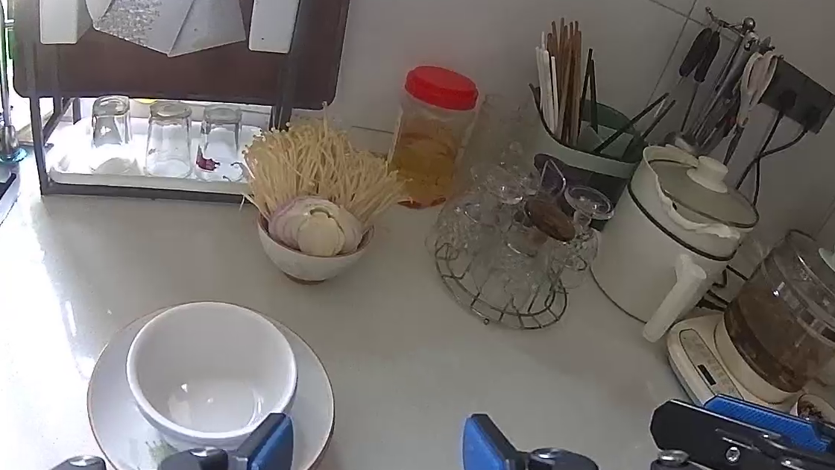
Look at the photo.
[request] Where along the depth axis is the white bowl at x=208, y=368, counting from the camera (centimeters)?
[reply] About 42.8 centimeters from the camera.
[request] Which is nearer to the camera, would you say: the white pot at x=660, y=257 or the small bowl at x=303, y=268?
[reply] The small bowl is in front.
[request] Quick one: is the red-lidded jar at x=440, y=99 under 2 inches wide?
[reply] No
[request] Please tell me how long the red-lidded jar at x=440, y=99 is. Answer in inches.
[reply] My estimate is 7.3 inches.
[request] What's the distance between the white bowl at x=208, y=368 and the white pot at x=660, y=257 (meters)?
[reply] 0.521 meters or so.
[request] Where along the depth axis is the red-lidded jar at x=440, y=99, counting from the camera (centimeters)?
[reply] I'd say 64.3 centimeters.
